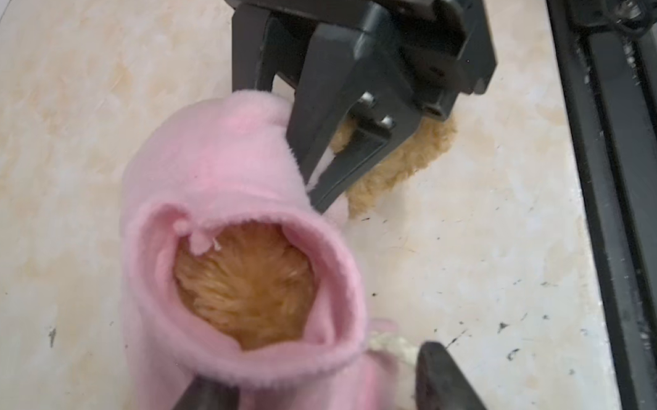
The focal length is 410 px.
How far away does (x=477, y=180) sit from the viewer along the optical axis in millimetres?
298

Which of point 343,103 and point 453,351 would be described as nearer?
point 343,103

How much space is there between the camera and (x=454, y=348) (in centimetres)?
27.4

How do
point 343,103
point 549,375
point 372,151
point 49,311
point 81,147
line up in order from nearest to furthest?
point 343,103, point 372,151, point 549,375, point 49,311, point 81,147

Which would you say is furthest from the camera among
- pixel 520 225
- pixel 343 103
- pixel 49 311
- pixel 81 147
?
pixel 81 147

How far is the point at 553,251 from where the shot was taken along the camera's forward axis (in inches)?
10.71

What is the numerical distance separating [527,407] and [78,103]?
0.494 metres

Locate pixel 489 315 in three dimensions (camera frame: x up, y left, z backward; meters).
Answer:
(-0.062, -0.101, -0.273)

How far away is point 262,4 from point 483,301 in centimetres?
22.0

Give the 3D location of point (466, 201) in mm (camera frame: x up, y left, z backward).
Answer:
(4, -98, -296)

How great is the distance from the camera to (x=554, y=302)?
0.265m

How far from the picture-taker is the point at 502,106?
1.011 ft

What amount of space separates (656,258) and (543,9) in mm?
190

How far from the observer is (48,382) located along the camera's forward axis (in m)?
0.355

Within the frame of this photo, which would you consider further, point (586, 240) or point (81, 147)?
point (81, 147)

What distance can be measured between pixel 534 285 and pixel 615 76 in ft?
0.504

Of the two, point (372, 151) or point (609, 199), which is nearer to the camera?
point (372, 151)

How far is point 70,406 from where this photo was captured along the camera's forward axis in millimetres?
342

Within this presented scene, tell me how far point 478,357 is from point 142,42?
1.457 ft

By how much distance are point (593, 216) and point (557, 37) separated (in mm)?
135

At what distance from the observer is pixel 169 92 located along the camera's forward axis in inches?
16.41

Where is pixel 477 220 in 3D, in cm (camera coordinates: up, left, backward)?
(-0.7, -10.3, -29.1)

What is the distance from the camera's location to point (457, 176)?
30.3 centimetres
